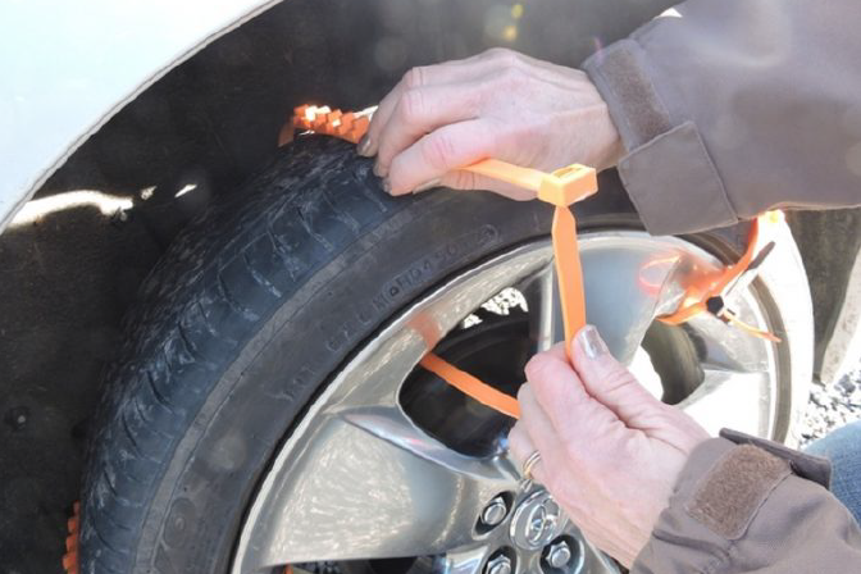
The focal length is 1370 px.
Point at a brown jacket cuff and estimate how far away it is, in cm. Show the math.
Location: (657, 147)
Opposite edges: (606, 48), (701, 229)
Size in the image = sqrt((701 - 606)^2 + (229 - 48)^2) = 204 px
Real size ≈ 14.2 cm
Depth = focal length * real size / size in the image = 1370 * 14.2 / 204 = 95.4 cm
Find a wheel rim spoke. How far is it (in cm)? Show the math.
Location: (377, 492)
Opposite edges: (259, 520), (515, 472)
Size in the image = sqrt((515 - 259)^2 + (520 - 472)^2) = 260 px
Real size ≈ 19.9 cm
Depth = focal length * real size / size in the image = 1370 * 19.9 / 260 = 104.9 cm
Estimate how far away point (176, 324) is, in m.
0.955
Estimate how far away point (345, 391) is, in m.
0.977
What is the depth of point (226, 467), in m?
0.952
